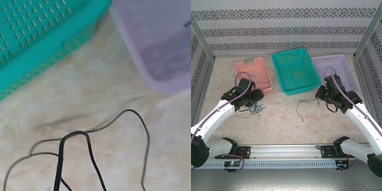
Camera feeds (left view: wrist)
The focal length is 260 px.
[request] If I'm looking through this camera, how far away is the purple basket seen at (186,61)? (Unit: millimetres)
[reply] Roughly 276 mm from the viewpoint.
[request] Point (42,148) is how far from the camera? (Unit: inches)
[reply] The camera is 11.8 in from point (42,148).
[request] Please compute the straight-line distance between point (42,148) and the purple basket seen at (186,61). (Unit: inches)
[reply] Straight line: 7.1 in.
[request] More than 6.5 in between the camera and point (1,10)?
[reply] yes
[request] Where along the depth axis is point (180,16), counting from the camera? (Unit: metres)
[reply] Depth: 0.285 m.
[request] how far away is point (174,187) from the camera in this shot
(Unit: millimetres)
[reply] That's 260 mm.
